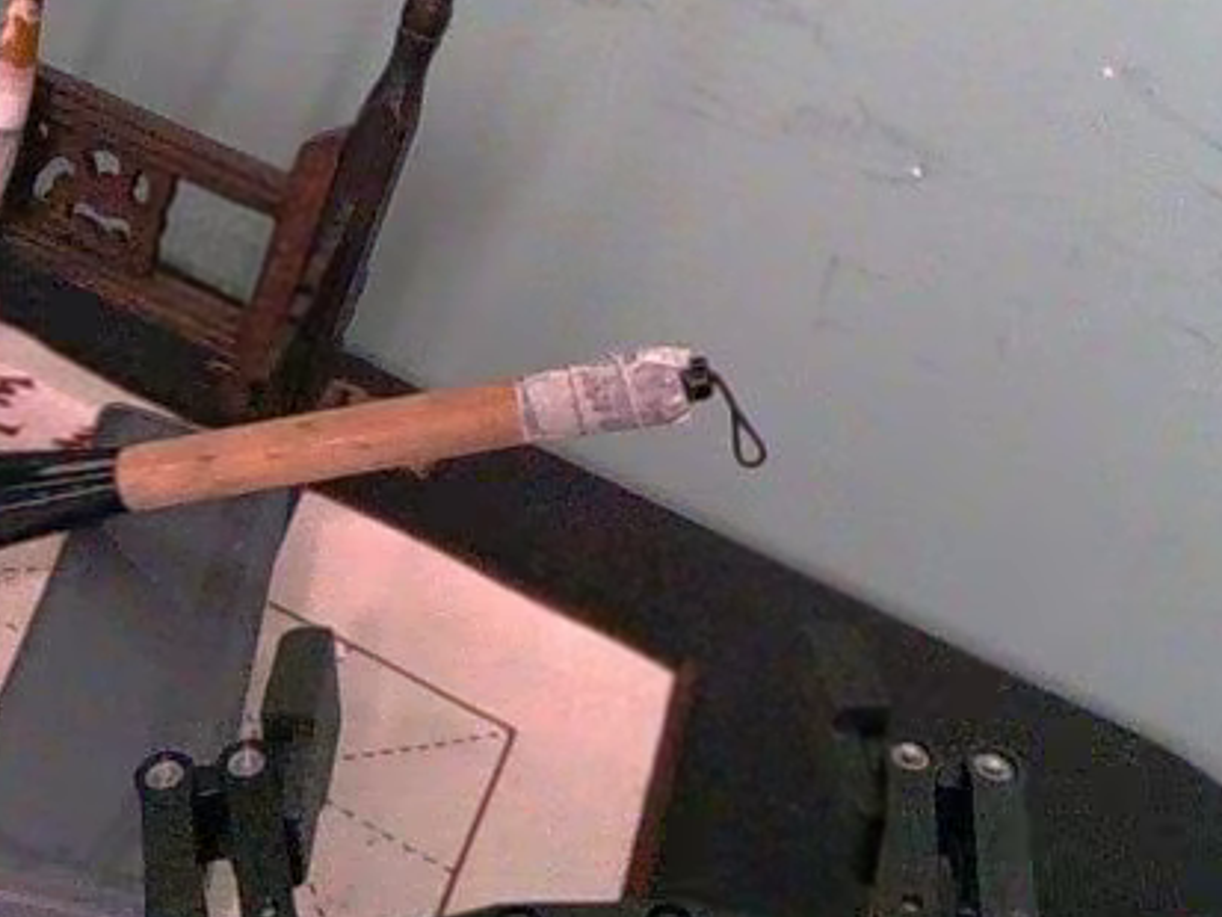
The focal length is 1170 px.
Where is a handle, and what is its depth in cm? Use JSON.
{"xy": [637, 388], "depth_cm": 21.5}
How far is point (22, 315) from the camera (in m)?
0.40
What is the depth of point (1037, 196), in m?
0.38
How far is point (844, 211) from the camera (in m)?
0.39
